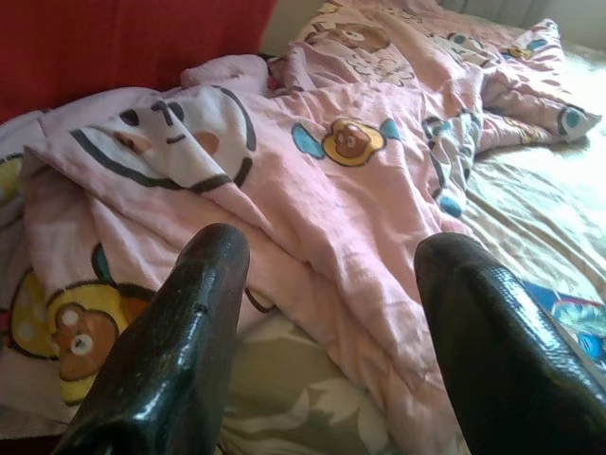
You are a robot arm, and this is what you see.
pixel (33, 363) distance from lens (cm)	27
proximity winner pixel (557, 251) vs pixel (383, 174)	pixel (383, 174)
line length pixel (383, 174) to pixel (557, 251) (cm)	25
